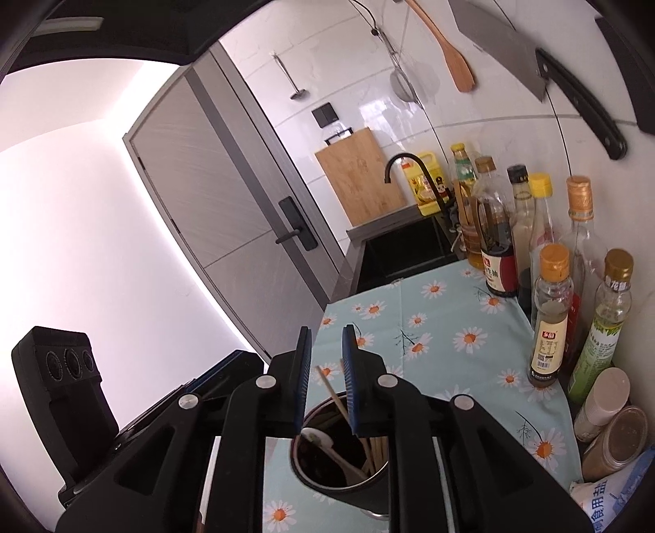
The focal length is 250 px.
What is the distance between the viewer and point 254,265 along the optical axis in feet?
4.522

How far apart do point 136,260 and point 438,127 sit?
1.634 meters

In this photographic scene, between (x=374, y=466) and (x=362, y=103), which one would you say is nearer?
(x=374, y=466)

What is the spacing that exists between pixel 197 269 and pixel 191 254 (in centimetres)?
10.8

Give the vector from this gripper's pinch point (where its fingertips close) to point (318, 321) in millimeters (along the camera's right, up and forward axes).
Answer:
(-40, -259, 1354)

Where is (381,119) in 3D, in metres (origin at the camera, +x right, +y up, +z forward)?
(0.225, 0.605, 0.853)

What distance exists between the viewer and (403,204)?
997 mm

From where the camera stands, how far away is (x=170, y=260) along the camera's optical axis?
1.370 meters

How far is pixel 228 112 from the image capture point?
0.958 metres

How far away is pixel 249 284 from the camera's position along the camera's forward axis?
1.456 m

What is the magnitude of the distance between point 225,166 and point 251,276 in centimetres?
64.1

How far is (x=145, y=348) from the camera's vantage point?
3.570ft

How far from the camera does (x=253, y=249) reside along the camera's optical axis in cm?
132.3

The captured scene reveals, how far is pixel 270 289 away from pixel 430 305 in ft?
3.548

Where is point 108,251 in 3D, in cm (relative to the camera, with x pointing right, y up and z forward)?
(-120.5, 11.6, 101.1)

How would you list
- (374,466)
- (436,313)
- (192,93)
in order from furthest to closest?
(192,93)
(436,313)
(374,466)

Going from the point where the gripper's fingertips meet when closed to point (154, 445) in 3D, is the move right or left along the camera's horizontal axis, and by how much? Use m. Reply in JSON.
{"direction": "left", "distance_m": 0.051}

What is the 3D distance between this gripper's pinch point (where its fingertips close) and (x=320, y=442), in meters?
0.131

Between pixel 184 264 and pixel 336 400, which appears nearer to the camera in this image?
pixel 336 400

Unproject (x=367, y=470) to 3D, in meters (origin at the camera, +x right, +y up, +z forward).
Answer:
(0.046, -0.212, 0.205)

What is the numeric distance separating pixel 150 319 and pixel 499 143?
64.56 inches

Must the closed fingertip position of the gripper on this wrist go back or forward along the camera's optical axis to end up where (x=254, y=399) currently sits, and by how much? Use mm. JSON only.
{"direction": "back", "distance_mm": 60}

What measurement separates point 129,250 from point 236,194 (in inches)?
29.10

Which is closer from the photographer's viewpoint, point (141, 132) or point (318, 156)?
point (318, 156)

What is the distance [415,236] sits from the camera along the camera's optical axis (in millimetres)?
976

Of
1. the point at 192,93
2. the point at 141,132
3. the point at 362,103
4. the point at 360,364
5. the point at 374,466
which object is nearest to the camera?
the point at 360,364

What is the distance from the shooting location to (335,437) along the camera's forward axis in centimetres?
21.7
